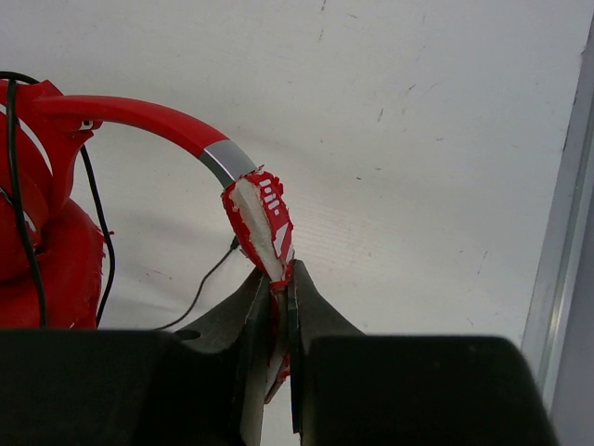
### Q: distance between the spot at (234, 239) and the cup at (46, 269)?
18.8 centimetres

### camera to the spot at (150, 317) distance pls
33.4 centimetres

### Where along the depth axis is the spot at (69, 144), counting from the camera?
14.3 centimetres

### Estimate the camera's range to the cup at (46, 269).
16.3 centimetres

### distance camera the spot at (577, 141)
37.6 centimetres

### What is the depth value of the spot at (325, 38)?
37.3 centimetres

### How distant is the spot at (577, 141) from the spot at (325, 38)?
28.5 centimetres

